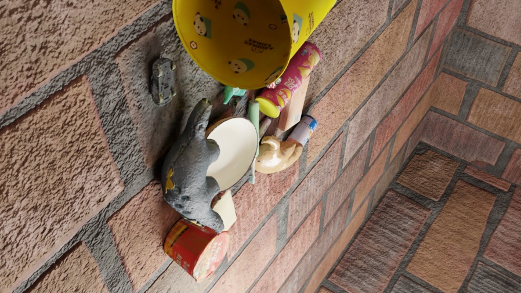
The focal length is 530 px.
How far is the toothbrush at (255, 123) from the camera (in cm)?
133.4
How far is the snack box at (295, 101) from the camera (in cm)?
150.0
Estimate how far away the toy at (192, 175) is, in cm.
111.1
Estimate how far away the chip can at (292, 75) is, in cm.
134.8
